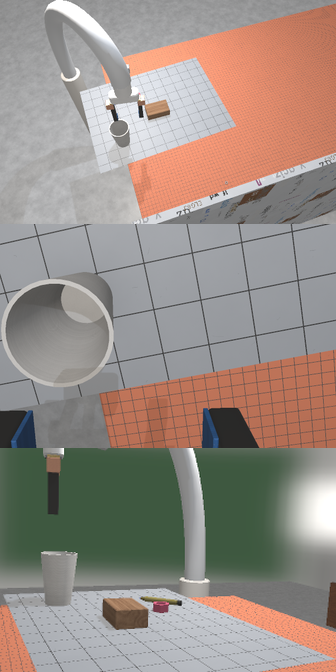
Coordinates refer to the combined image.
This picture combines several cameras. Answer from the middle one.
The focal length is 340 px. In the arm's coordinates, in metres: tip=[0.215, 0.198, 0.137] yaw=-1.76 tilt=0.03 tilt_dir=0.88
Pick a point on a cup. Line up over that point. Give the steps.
Cup: pixel (60, 329)
Going straight down, the gripper lands at: (134, 312)
Error right in the image ~ -0.064 m
Error up in the image ~ -0.005 m
Image right, in the arm's axes = (cos(yaw), sin(yaw)) = (cos(-1.76), sin(-1.76)) = (-0.188, -0.982)
Image up, in the arm's axes = (-sin(yaw), cos(yaw)) = (0.982, -0.188)
Move = error right * image right + error up * image up = -0.064 * (-0.188, -0.982) + (-0.005) * (0.982, -0.188) = (0.007, 0.064) m
Target = tip + move = (0.215, 0.198) + (0.007, 0.064) = (0.222, 0.262) m
Distance to move = sqrt(0.007**2 + 0.064**2) = 0.064 m
Already lined up (within 0.02 m)? 0.064 >= 0.02, so no
